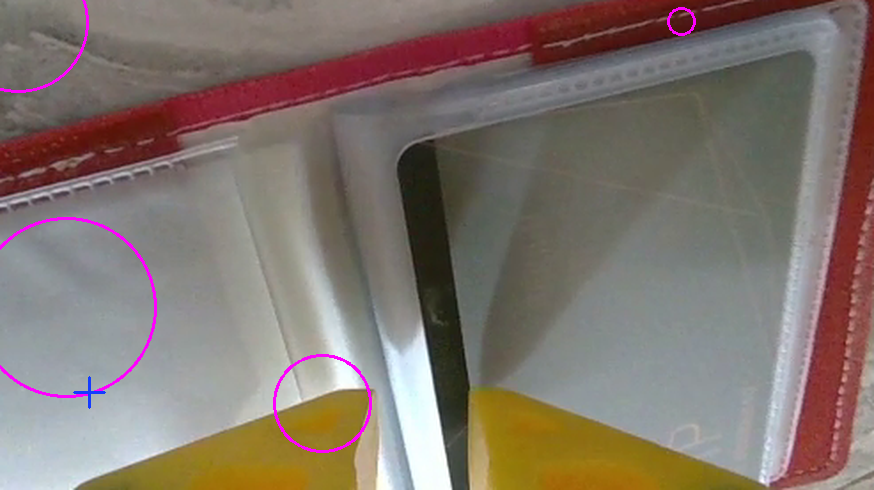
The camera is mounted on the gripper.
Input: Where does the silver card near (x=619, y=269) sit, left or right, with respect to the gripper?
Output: right
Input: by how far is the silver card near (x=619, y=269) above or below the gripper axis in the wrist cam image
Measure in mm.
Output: 17 millimeters up
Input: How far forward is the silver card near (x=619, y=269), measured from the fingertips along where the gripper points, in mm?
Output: approximately 12 millimeters
